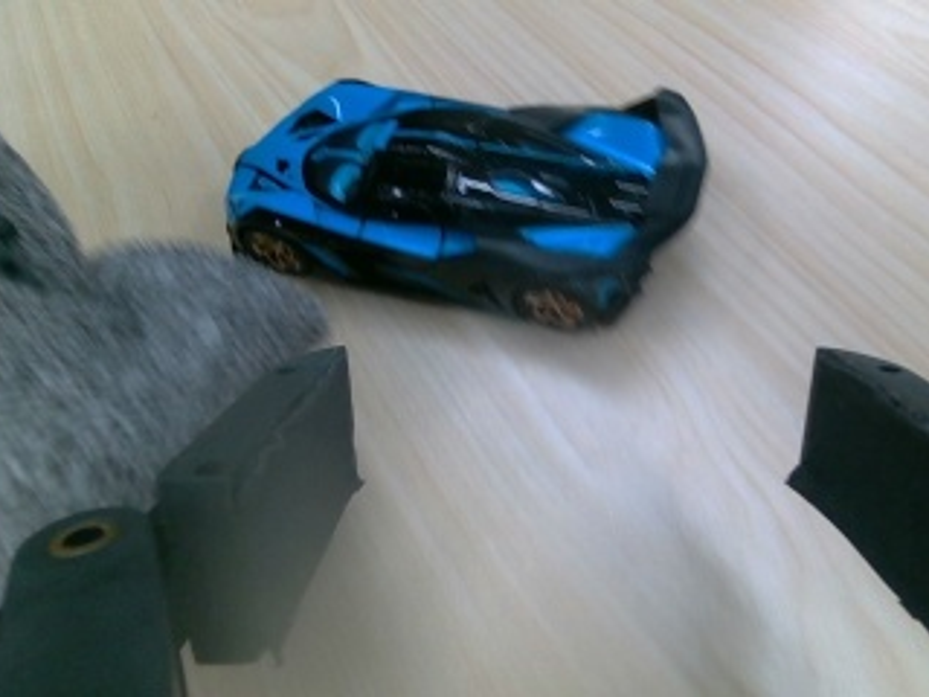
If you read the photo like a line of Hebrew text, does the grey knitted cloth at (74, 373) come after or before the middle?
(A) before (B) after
(B) after

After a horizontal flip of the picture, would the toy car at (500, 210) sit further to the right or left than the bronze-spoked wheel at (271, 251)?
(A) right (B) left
(B) left

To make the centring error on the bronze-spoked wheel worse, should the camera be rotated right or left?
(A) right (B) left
(A) right

